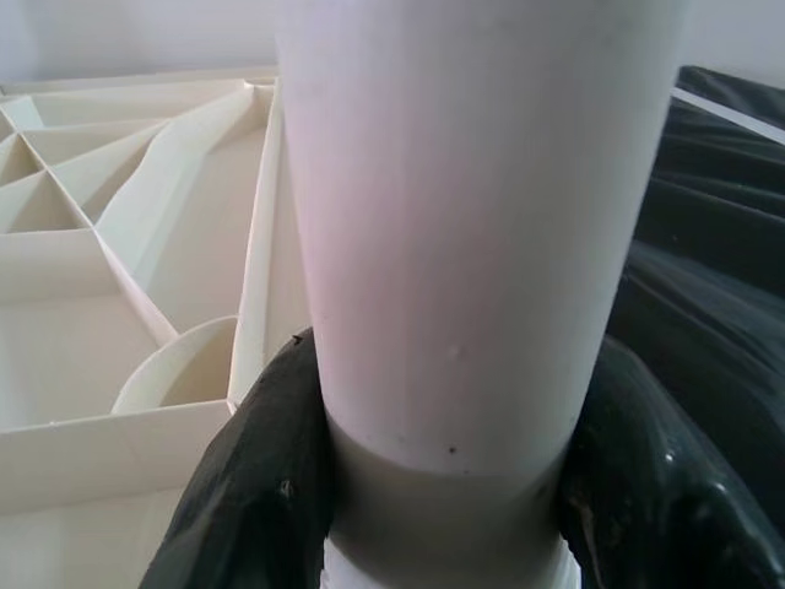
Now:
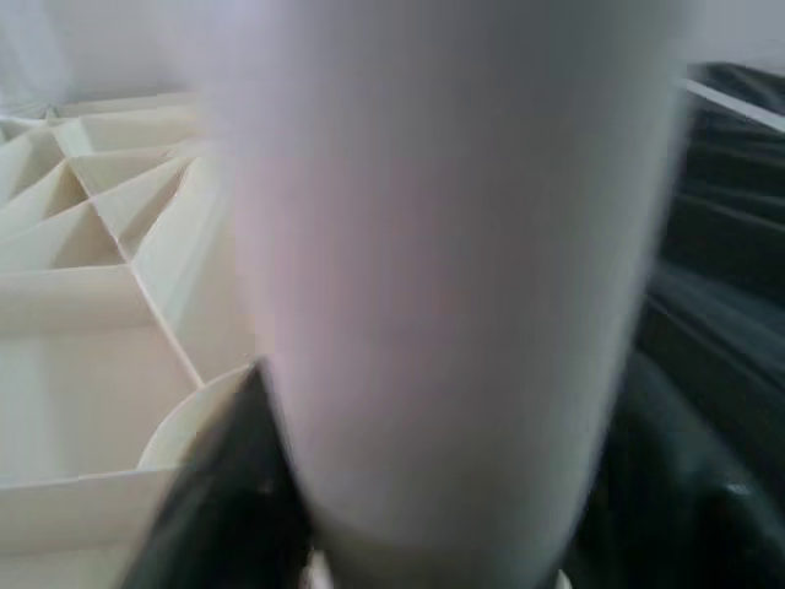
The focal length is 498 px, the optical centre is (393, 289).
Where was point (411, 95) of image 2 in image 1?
out of view
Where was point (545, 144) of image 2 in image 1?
out of view
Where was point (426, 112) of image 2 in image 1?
out of view
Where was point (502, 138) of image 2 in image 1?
out of view
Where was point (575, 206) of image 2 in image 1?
out of view
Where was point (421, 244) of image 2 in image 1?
out of view
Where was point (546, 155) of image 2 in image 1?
out of view
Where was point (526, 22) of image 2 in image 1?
out of view
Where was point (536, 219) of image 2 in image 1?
out of view
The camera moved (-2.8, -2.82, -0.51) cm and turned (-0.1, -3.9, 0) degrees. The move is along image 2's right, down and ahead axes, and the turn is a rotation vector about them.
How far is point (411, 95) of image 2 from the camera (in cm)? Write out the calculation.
Match in image 1: out of view, so can't triangulate
Depth ≈ 4.8 cm
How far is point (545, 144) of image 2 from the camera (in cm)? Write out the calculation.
Match in image 1: out of view, so can't triangulate
Depth ≈ 4.8 cm
